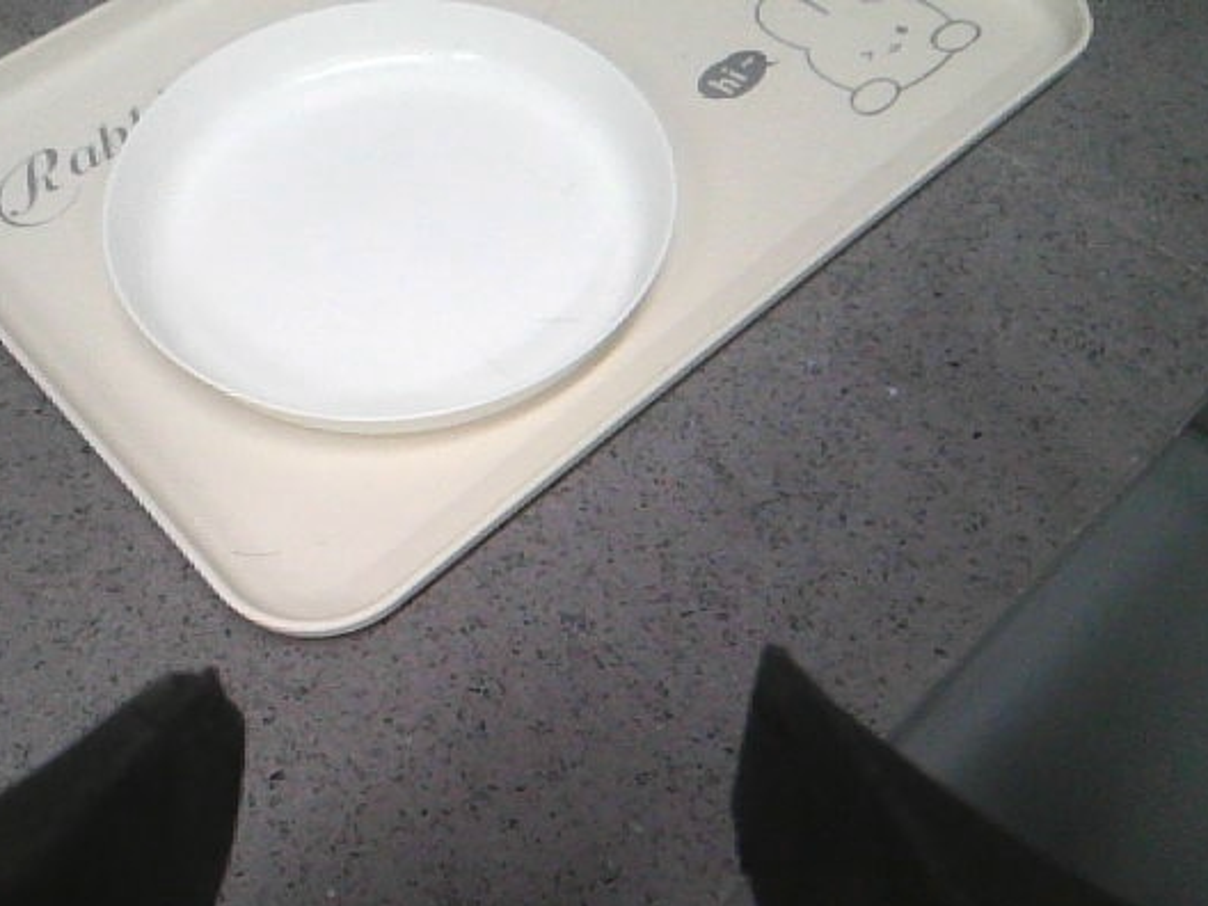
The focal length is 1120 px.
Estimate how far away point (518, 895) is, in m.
0.272
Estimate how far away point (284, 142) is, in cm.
39.8
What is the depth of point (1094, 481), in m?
0.324
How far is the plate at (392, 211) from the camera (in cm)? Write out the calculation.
True span ≈ 18.3 cm
Edge pixels: (104, 216), (673, 216)
Span in pixels = 673 - 104 = 569 px
Depth = focal length · true span / span in pixels = 1120 · 18.3 / 569 = 36.0 cm
